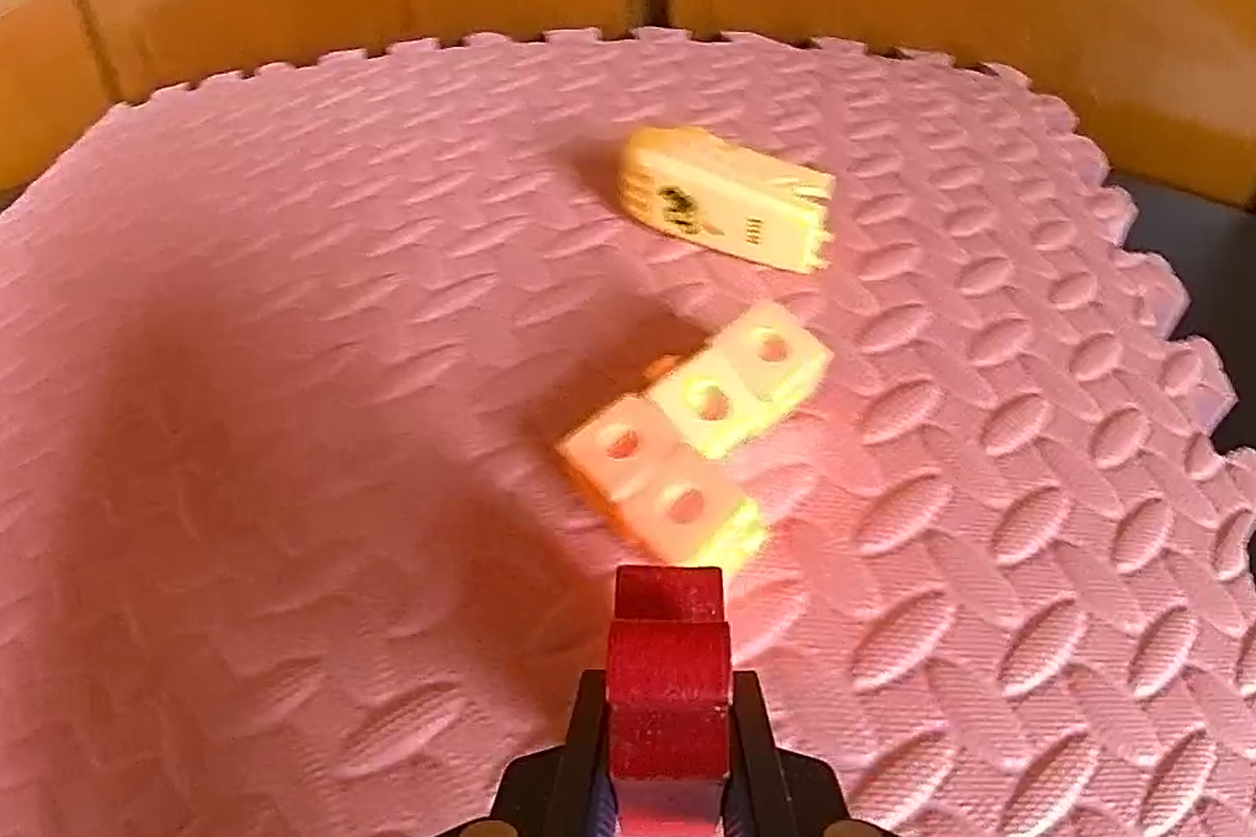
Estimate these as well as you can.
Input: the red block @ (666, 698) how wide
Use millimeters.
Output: 17
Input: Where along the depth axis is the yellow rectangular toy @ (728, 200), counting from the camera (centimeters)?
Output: 20.1
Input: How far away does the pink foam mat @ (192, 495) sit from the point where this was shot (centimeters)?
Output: 17.1
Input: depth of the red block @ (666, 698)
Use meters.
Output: 0.097
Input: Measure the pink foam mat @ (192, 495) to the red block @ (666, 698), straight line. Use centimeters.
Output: 14.7
